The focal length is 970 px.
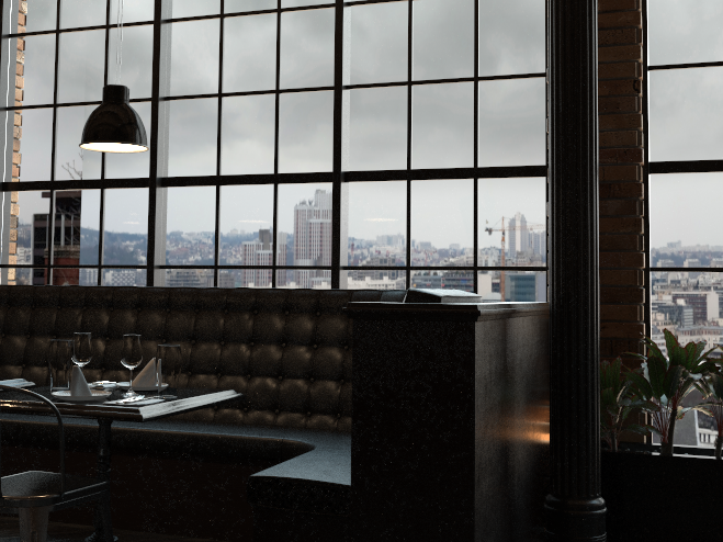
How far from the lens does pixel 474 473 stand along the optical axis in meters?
3.25

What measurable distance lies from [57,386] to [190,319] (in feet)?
4.25

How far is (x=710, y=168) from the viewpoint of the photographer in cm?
510

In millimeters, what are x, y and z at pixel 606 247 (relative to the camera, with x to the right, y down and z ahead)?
(1258, -124, 5064)

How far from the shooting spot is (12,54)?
6.51 meters

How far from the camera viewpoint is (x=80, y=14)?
6.35 meters

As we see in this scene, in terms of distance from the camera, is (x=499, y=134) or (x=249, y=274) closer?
(x=499, y=134)

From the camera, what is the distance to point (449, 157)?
5545mm

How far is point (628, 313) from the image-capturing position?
502cm

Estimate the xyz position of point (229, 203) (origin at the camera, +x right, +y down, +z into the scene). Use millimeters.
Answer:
(-813, -417, 5965)

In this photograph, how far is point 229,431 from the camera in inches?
186

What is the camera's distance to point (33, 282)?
6.40 m

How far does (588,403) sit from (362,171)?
7.28 feet

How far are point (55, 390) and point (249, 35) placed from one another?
276cm

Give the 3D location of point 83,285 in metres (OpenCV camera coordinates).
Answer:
(-1.63, 0.09, 5.65)

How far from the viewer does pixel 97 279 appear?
625 centimetres

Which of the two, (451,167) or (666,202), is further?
(451,167)

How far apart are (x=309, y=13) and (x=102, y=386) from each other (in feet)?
9.00

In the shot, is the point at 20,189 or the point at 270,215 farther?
the point at 20,189

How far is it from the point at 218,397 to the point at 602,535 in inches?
65.0

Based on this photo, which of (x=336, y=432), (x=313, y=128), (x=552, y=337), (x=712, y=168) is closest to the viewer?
(x=552, y=337)

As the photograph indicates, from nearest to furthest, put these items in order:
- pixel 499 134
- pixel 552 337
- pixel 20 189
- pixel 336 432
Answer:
1. pixel 552 337
2. pixel 336 432
3. pixel 499 134
4. pixel 20 189

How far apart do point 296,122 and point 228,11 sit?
0.87m
